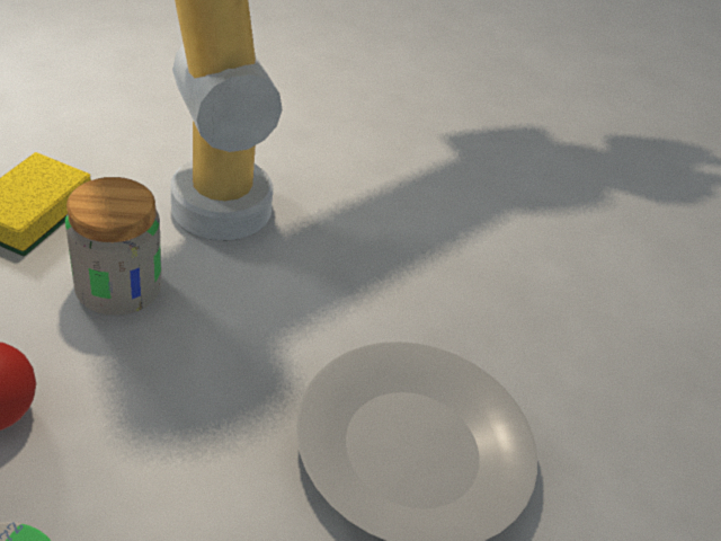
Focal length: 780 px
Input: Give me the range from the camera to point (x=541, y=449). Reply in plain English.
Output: It's about 0.624 m away.
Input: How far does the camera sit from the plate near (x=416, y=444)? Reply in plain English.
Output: About 0.603 m.
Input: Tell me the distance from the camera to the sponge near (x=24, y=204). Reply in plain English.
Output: Estimated at 0.690 m.
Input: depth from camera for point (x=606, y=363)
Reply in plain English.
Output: Looks like 0.703 m.
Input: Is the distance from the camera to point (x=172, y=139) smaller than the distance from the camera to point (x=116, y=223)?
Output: no
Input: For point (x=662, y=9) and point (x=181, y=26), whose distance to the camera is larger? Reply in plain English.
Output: Point (x=662, y=9) is more distant.
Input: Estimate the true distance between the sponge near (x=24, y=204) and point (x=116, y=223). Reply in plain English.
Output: Best guess: 0.155 m.
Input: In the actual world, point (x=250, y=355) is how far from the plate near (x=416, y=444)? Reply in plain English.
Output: Just about 0.155 m.
